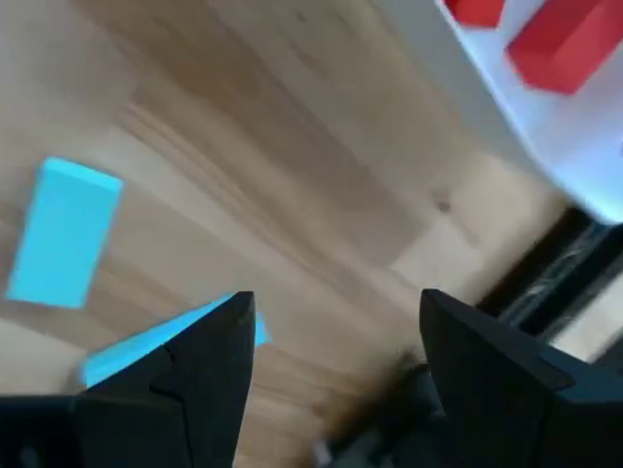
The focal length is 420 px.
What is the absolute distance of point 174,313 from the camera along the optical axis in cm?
22.3

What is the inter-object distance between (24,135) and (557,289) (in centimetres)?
34.3

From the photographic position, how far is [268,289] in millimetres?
237

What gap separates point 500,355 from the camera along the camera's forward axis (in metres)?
0.070

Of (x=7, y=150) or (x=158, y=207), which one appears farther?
(x=158, y=207)

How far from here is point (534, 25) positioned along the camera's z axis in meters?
0.212

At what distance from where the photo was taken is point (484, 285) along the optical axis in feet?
0.995

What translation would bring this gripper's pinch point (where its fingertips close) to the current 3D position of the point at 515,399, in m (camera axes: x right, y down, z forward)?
(0.024, 0.007, -0.043)

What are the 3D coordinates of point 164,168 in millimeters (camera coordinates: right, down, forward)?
(-66, -30, 188)

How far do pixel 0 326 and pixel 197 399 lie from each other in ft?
0.593

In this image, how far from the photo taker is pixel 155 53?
0.167 m

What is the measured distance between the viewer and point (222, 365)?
7.7 cm

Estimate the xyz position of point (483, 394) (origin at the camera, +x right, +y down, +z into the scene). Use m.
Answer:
(0.031, 0.029, 0.076)

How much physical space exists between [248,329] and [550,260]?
27.6 centimetres

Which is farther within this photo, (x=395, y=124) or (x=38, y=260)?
(x=395, y=124)

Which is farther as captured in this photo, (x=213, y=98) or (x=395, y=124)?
(x=395, y=124)

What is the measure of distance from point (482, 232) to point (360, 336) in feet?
0.345

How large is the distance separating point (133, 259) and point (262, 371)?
0.365ft

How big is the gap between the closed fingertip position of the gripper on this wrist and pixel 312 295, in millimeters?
142

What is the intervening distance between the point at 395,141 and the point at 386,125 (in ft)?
0.036

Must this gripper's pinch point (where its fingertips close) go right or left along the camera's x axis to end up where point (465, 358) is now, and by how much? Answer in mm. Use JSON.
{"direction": "right", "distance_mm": 21}

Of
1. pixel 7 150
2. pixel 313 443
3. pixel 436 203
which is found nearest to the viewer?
pixel 7 150

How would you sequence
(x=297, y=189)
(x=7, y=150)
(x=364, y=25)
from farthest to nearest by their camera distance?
1. (x=297, y=189)
2. (x=364, y=25)
3. (x=7, y=150)

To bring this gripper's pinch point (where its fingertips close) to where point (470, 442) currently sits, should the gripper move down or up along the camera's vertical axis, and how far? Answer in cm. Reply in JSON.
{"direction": "down", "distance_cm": 2.2}

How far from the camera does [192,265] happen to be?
21.4 cm

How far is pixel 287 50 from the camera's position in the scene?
18.5 cm

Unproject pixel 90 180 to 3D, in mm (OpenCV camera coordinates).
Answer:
(-89, -22, 166)
